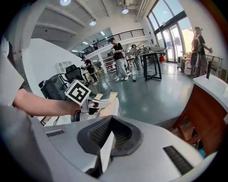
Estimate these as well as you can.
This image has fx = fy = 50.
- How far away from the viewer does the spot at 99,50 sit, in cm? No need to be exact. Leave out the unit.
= 481
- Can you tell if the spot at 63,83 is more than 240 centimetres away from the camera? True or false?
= False.
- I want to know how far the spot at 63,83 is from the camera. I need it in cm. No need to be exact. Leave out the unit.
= 118
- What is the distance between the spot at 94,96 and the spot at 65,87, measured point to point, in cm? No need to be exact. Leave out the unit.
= 88
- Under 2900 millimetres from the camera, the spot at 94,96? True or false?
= True.
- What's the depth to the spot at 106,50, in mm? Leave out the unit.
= 4761
